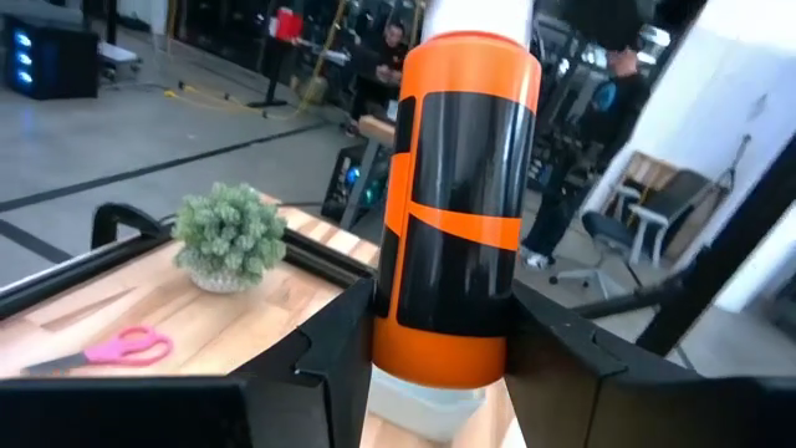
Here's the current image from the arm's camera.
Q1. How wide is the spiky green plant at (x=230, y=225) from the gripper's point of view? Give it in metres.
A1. 0.134 metres.

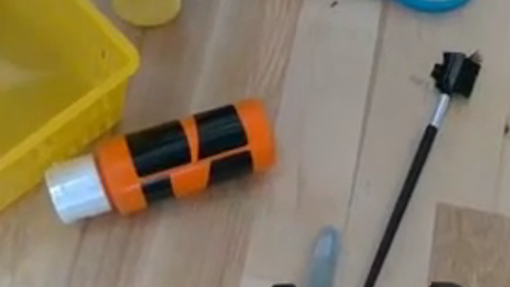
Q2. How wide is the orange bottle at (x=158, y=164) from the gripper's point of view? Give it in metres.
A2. 0.030 metres.

